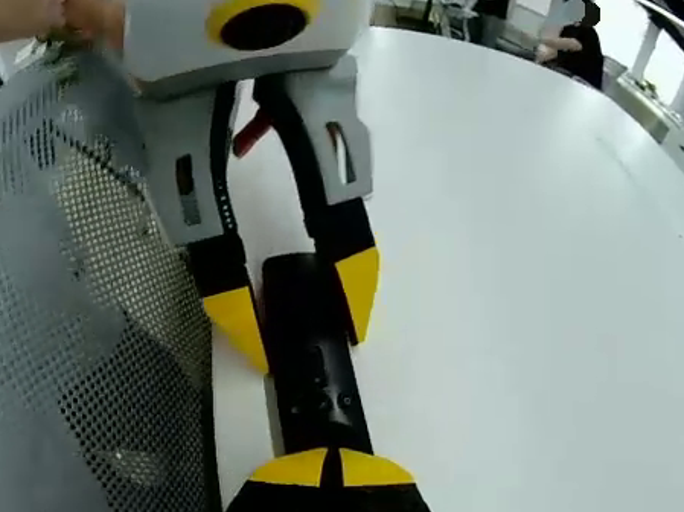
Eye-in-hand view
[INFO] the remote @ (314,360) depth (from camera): 136 millimeters
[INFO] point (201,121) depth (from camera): 105 millimeters
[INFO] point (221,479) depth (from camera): 110 millimeters
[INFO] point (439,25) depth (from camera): 1645 millimeters
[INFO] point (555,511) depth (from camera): 98 millimeters
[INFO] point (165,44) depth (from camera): 65 millimeters
